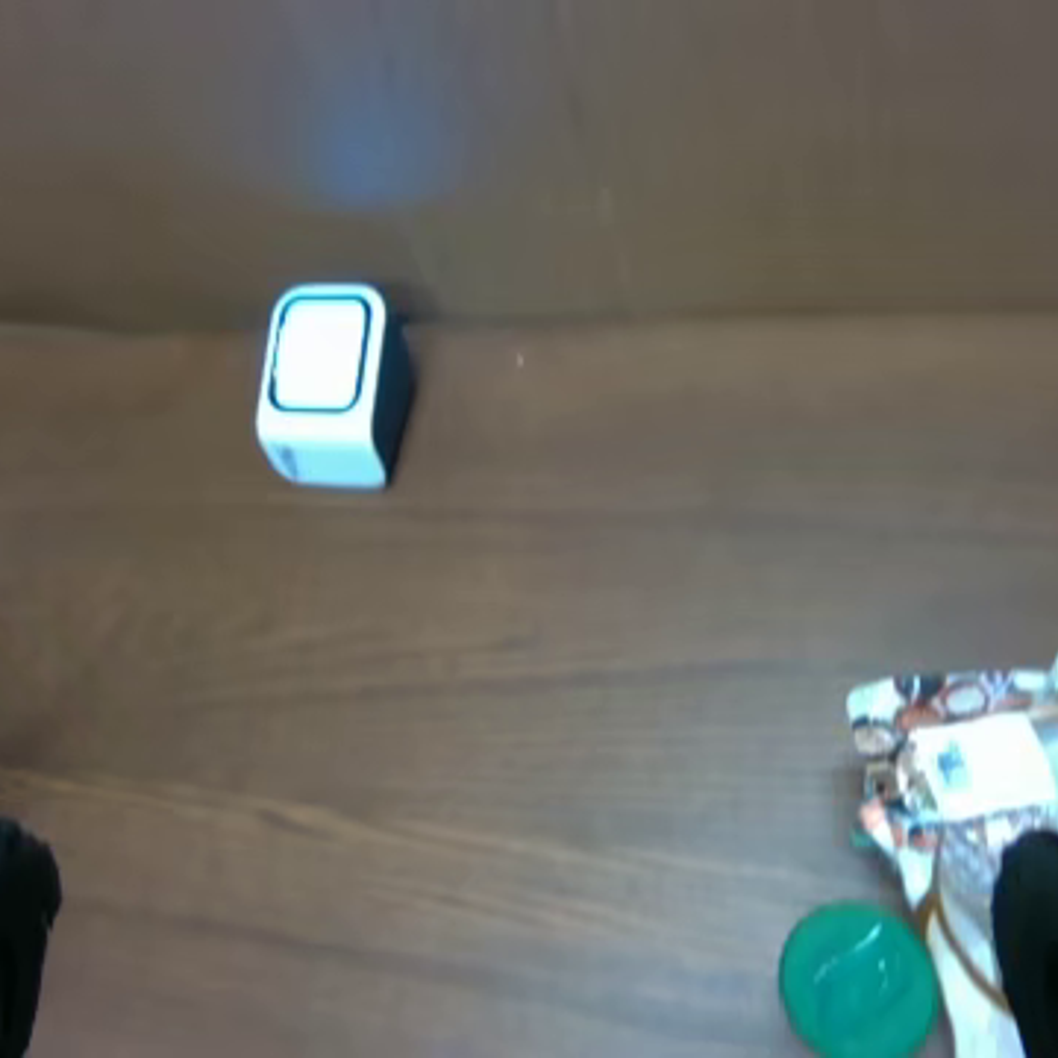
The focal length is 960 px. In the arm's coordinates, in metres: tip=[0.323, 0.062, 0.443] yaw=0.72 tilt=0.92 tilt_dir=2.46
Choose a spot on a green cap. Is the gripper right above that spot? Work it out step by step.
Green cap: at (859, 988)
Spot straight below the gripper: (740, 984)
Error right in the picture ≈ 0.053 m
Error up in the picture ≈ -0.004 m
Picture right, in the arm's axes = (cos(yaw), sin(yaw)) = (cos(0.72), sin(0.72)) = (0.752, 0.659)
Picture up, in the arm's axes = (-sin(yaw), cos(yaw)) = (-0.659, 0.752)
Move = error right × picture right + error up × picture up = 0.053 × (0.752, 0.659) + (-0.004) × (-0.659, 0.752) = (0.042, 0.032) m
New position = tip + move = (0.323, 0.062) + (0.042, 0.032) = (0.365, 0.094) m
Length of the move = √(0.042² + 0.032²) = 0.053 m
Lined up (within 0.02 m)? 0.053 ≥ 0.02, so no
